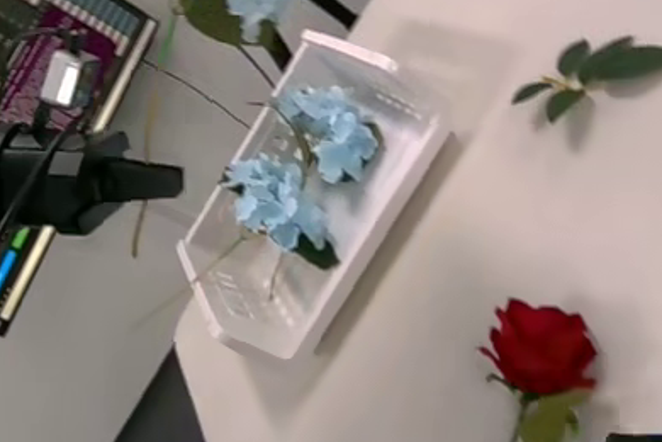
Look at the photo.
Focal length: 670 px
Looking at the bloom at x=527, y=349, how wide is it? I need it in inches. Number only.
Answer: 2.8
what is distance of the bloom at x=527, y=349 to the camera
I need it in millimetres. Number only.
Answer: 483
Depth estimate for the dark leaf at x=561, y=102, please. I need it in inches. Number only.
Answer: 24.3
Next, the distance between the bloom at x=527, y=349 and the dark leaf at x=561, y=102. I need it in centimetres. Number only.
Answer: 24.1
